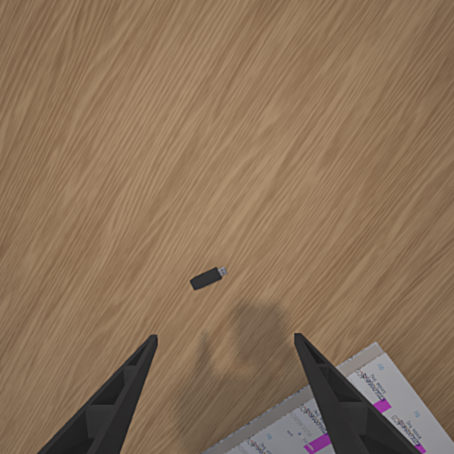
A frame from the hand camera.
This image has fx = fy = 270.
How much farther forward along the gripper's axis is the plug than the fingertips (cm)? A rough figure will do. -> 15 cm
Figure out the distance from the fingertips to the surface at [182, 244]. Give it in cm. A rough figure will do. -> 16 cm
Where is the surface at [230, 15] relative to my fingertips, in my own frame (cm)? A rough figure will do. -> right 0 cm, up 20 cm, forward 15 cm
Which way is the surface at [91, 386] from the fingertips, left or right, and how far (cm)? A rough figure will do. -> left 15 cm
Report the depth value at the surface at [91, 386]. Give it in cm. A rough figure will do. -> 30 cm
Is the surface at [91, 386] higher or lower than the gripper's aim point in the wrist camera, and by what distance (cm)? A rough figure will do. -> down 16 cm
